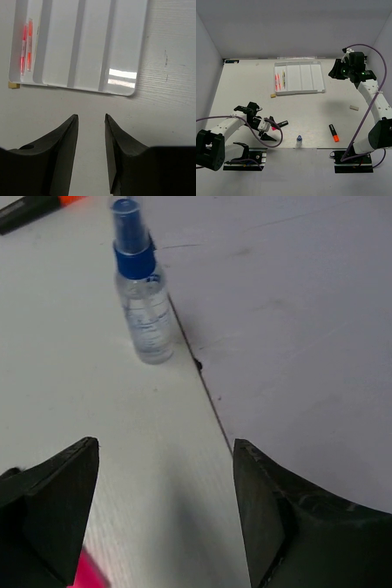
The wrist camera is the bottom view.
distance from fingertips to the blue-capped bottle at (x=144, y=293)? A rough figure will do. 0.10 m
